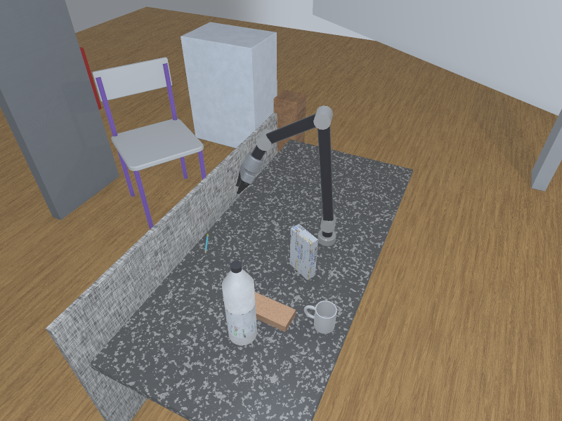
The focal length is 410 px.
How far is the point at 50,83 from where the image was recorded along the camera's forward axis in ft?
7.369

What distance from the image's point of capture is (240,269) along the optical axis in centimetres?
106.7

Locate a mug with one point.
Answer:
(325, 312)

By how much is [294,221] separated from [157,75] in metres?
1.366

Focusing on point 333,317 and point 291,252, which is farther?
point 291,252

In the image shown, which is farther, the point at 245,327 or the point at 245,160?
the point at 245,160

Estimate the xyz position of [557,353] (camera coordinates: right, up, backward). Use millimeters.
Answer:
(1270, -657, -1888)

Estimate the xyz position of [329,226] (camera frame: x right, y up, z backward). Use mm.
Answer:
(175, -57, -1494)

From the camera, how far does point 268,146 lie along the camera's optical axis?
1.399 metres

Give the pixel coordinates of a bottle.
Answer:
(239,304)

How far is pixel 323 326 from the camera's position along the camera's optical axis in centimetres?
124.5

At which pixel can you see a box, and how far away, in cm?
[273, 312], 129.2 cm

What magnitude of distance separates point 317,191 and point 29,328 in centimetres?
152.7

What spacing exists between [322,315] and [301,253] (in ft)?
0.703

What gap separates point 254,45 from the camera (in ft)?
8.841

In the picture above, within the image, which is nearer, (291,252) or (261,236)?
(291,252)

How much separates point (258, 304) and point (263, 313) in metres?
0.035

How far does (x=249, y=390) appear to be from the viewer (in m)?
1.132

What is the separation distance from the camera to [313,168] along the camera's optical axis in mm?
1954

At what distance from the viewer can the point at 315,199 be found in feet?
5.813
